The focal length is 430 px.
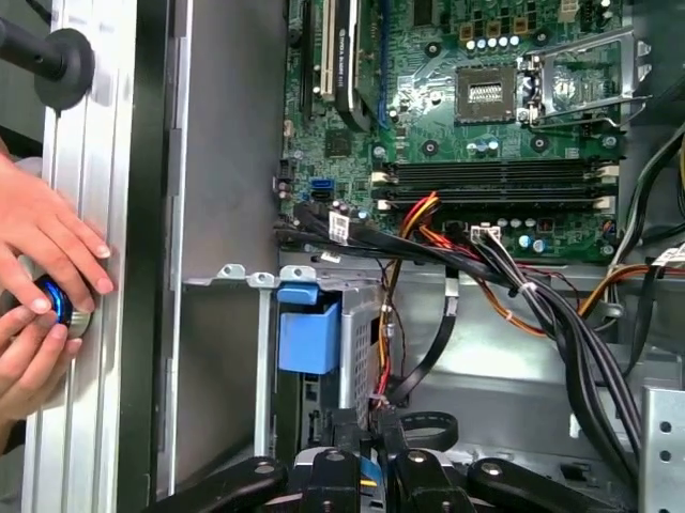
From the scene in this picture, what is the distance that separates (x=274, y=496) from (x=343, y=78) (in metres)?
0.232

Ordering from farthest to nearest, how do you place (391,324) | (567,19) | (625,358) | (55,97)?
(55,97), (567,19), (391,324), (625,358)

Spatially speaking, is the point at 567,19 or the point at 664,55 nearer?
the point at 664,55

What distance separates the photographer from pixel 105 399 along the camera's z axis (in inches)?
16.37

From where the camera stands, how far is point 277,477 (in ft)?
0.339

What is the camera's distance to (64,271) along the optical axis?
384 millimetres

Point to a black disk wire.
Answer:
(454, 306)

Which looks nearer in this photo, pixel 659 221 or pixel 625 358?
pixel 625 358

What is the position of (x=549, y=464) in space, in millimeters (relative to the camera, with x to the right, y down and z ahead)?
(148, 144, 297)

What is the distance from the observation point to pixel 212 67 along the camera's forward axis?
0.247 meters

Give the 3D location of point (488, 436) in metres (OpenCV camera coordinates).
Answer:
(0.110, 0.130, 0.313)

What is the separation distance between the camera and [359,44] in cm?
25.7

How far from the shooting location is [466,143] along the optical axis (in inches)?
12.03

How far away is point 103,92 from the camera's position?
425 mm

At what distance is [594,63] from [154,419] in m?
0.338

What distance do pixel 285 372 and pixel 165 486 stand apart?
7.9 centimetres

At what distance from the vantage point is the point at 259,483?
101 mm

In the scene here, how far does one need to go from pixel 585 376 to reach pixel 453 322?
80mm
